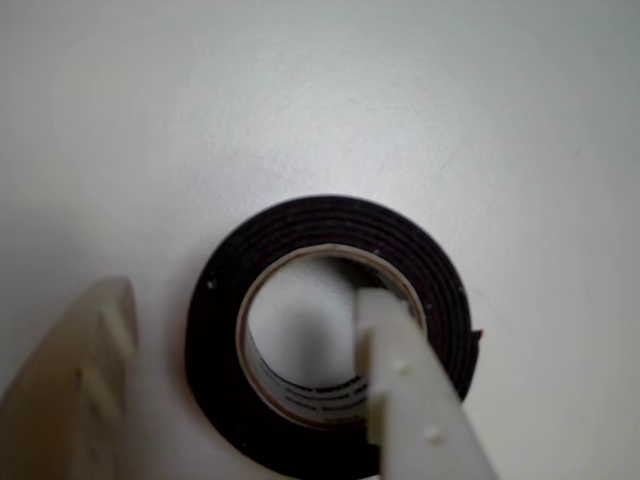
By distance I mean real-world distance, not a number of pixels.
Judging from the image, how far is the spot at pixel 30,138 from the spot at pixel 193,177?

9.0 cm

Estimate the distance from the camera to the spot at pixel 30,138.

13.2 cm

The spot at pixel 184,237 is how far from the camera?

14.0 cm

Kindly provide the distance between the spot at pixel 184,237 and the spot at pixel 185,64.

9.8 cm

Along the viewing direction, how far away is the spot at pixel 488,192?

15.6 cm

Could you estimate how far the spot at pixel 455,199 is from the camera?

15.5 cm

How far does the spot at pixel 219,166 lie from the point of view of this shot?

14.1 cm

What's the distance from my viewpoint to the spot at pixel 185,64?

13.9 cm

